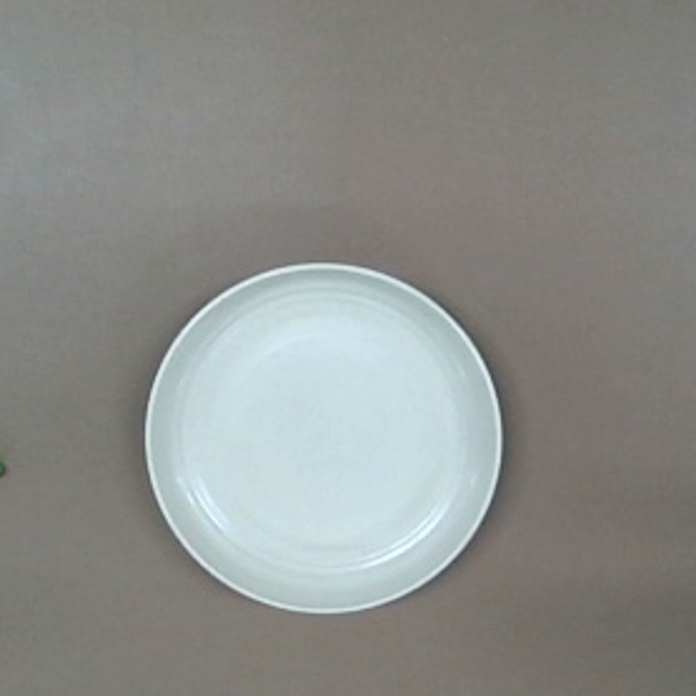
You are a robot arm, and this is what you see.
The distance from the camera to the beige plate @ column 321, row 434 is 56.0 cm.
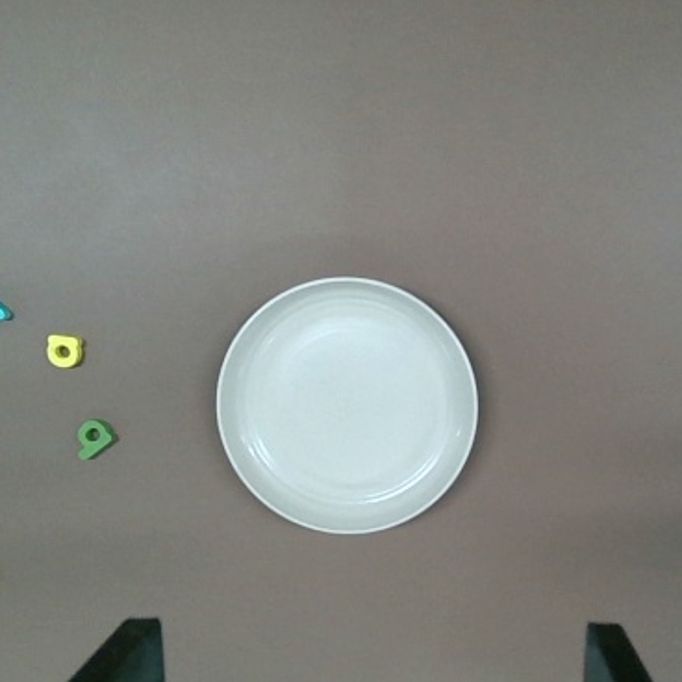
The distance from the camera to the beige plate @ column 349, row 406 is 56.6 cm.
